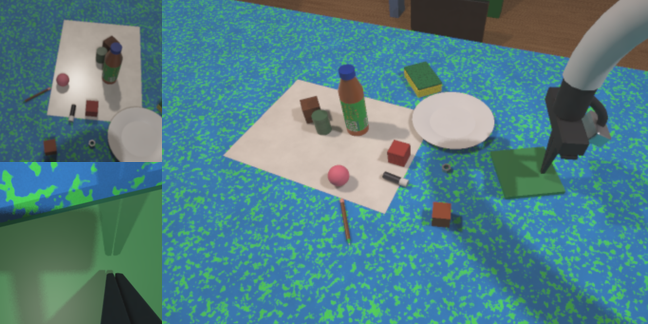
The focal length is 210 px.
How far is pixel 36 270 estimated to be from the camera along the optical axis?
107 mm

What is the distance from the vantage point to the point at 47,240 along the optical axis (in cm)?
10.1

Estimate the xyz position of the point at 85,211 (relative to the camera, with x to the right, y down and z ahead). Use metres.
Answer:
(0.002, -0.014, 0.097)

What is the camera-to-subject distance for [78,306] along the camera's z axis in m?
0.117

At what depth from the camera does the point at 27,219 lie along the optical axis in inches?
3.94

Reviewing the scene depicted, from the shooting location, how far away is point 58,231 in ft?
0.327

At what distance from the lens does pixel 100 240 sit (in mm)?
103

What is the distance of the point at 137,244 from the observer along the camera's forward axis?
105 mm

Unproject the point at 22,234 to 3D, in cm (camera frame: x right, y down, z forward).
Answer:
(-2.8, -0.4, 9.9)

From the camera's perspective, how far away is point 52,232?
0.100 meters

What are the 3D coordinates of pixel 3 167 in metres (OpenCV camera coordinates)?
(-0.035, -0.034, 0.096)

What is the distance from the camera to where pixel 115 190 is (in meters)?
0.104
